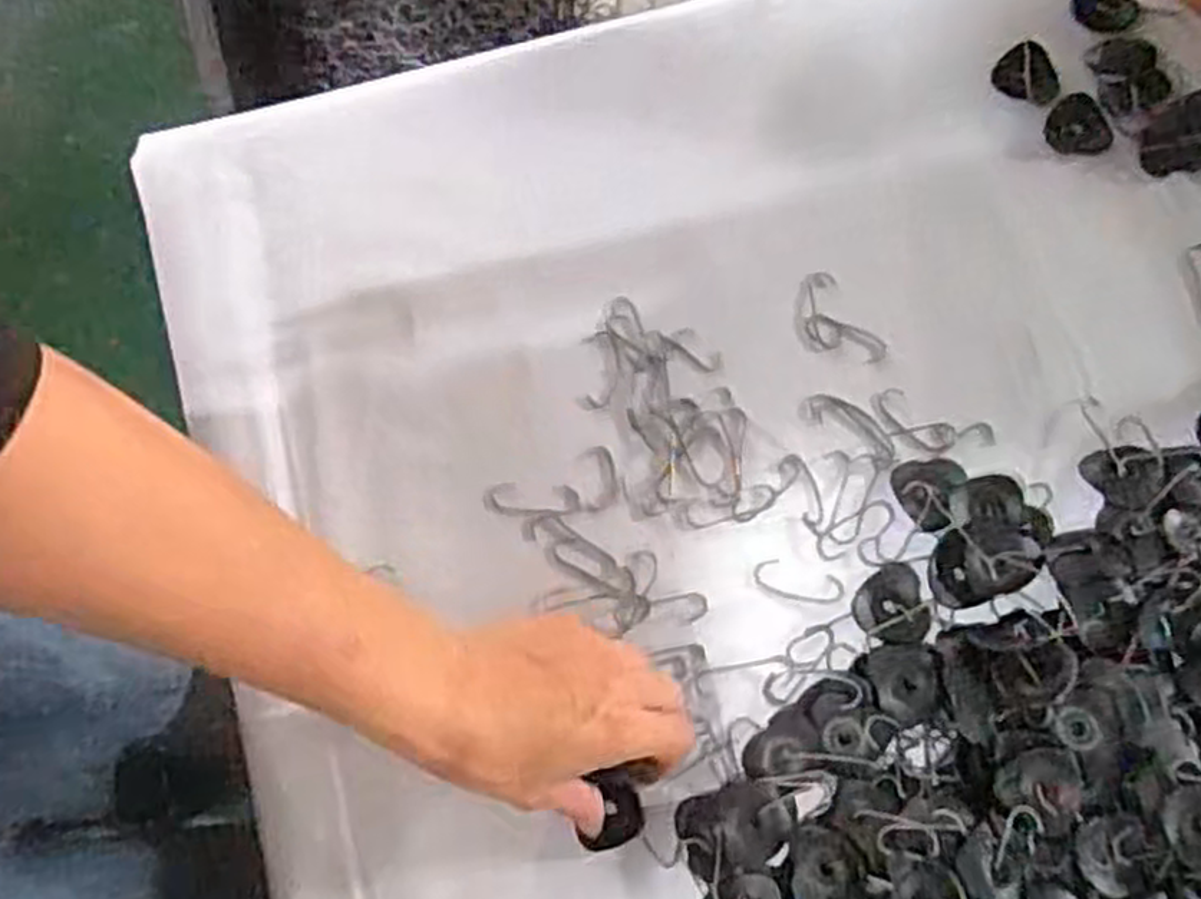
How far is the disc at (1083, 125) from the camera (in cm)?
55.0
